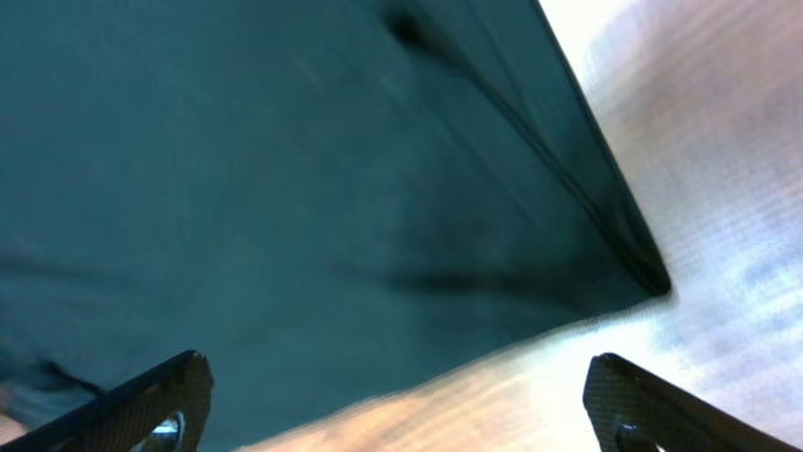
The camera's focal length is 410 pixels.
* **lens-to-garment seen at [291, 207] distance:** 20.2 cm
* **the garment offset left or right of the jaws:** left by 5.3 cm
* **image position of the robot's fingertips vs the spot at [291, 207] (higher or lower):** lower
